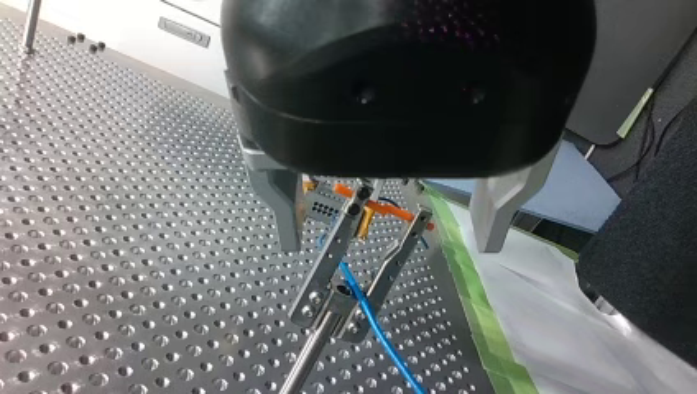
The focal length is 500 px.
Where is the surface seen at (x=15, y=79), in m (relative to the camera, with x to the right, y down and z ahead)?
(-0.350, -0.138, 0.516)

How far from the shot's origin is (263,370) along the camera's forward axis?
312 mm

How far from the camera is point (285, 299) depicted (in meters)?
0.39

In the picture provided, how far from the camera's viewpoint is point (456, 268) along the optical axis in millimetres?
589

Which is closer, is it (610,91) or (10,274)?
(10,274)

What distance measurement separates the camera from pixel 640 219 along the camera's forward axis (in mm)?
807

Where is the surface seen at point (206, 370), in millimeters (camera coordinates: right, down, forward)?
(-88, 94, 297)

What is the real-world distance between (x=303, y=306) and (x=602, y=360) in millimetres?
521

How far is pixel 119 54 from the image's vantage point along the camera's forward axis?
733 mm

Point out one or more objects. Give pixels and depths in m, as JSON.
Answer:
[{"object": "clip", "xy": [327, 261], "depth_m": 0.185}]

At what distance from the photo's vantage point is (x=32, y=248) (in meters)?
0.32

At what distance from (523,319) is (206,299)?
1.222 ft

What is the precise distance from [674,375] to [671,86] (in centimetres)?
76.5

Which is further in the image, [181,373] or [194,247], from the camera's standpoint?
[194,247]

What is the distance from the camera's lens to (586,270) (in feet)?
2.83

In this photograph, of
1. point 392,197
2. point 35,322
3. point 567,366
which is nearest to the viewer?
point 35,322

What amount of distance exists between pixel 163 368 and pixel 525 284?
51.9 centimetres

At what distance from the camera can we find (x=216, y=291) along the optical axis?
0.36 metres
